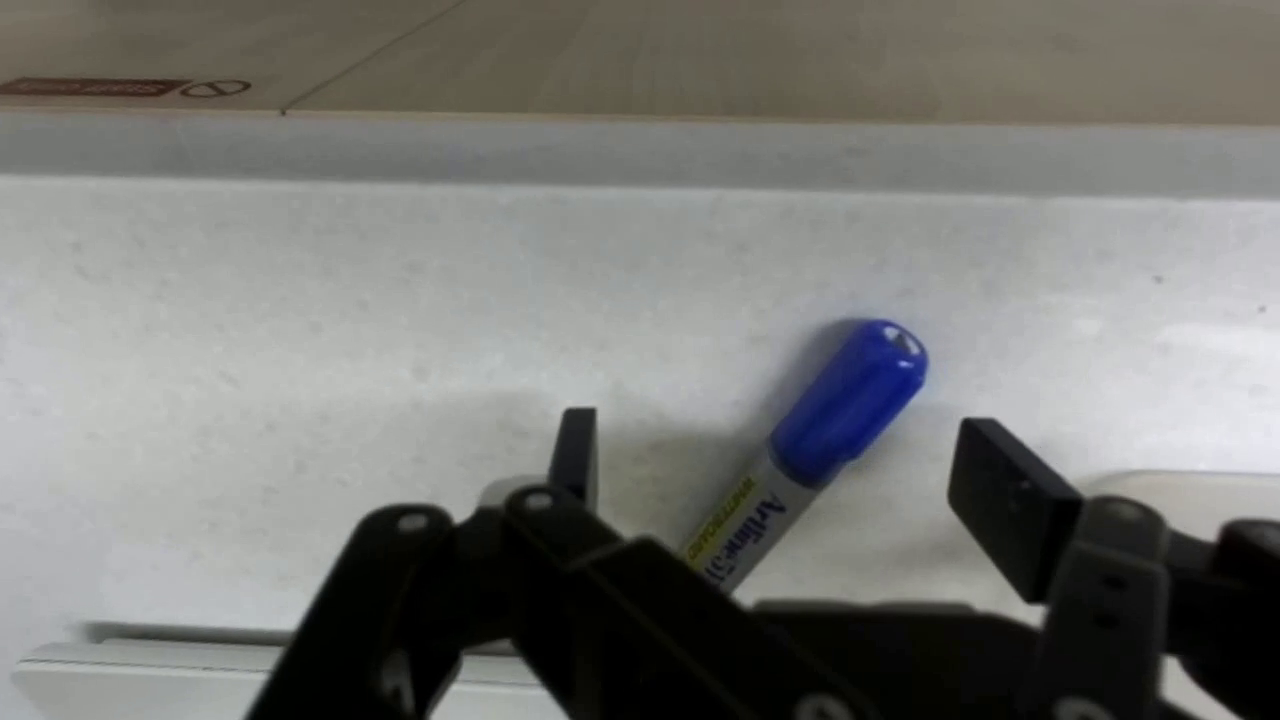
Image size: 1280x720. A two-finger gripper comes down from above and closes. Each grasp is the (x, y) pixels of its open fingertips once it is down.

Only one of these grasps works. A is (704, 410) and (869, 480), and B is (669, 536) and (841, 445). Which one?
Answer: A

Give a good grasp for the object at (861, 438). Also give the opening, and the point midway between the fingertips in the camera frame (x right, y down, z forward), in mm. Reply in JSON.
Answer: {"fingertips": [[726, 410], [858, 471]], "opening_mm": 38, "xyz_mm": [36, 19, 177]}

